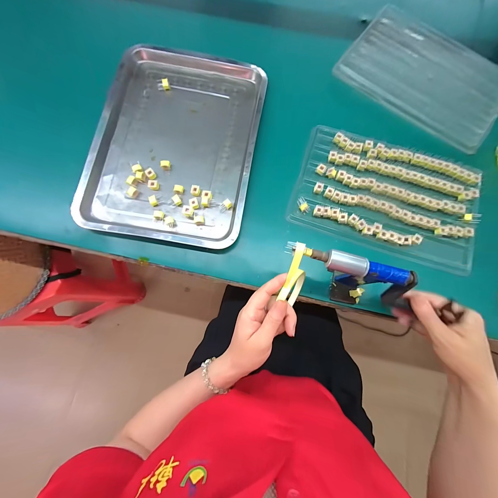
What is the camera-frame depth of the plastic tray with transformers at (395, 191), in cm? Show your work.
Edges: (300, 171), (477, 223)
Real size across the line of sight ≈ 33.7 cm
Size in pixels = √((477 - 300)² + (223 - 171)²) = 184 px
Focal length ≈ 220 px
Distance = focal length · real size / size in pixels = 220 · 33.7 / 184 = 40.3 cm
